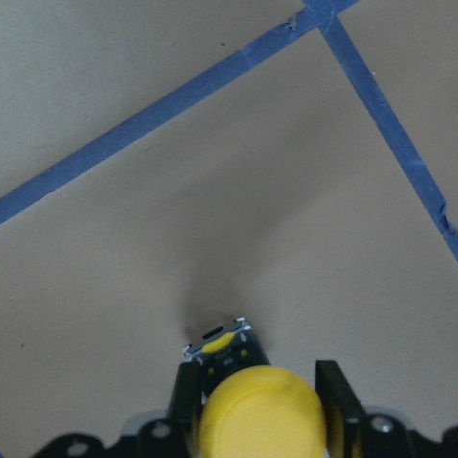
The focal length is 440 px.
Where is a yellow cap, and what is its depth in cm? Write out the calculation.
Position in the image: (262, 412)
Endpoints: (203, 411), (322, 411)
Size in the image = 322 - 203 = 119 px
True size ≈ 3.8 cm
Distance = focal length × true size / size in the image = 440 × 3.8 / 119 = 14.1 cm
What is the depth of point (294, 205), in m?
0.206
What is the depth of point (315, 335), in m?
0.210
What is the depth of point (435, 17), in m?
0.200
